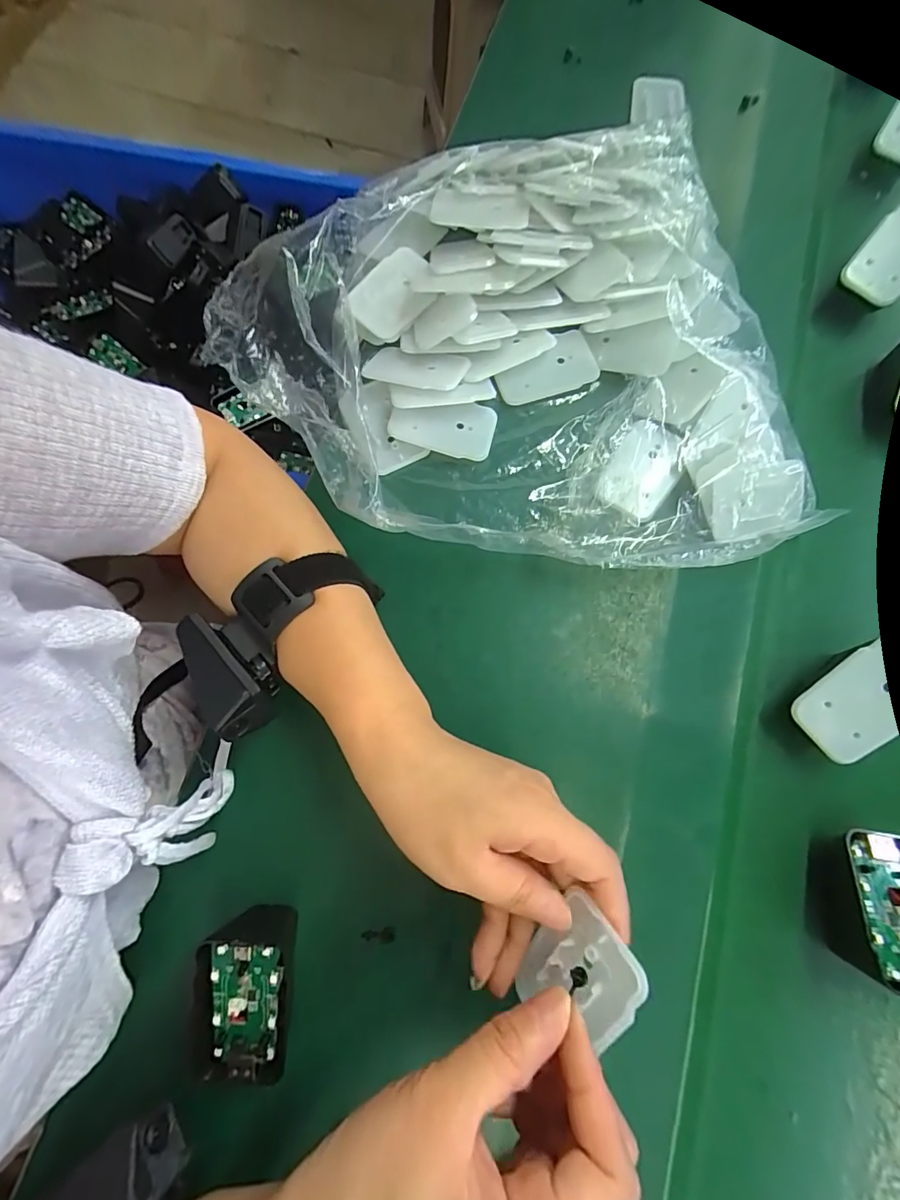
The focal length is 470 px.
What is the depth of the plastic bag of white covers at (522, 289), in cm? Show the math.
Opposite edges: (205, 357), (700, 174)
Real size ≈ 33.9 cm
Size in pixels = √((700 - 205)² + (357 - 174)²) = 528 px
Depth = focal length · real size / size in pixels = 470 · 33.9 / 528 = 30.2 cm
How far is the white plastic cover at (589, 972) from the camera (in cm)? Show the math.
Opposite edges: (534, 932), (638, 1010)
Real size ≈ 5.4 cm
Size in pixels = √((638 - 534)² + (1010 - 932)²) = 130 px
Depth = focal length · real size / size in pixels = 470 · 5.4 / 130 = 19.5 cm
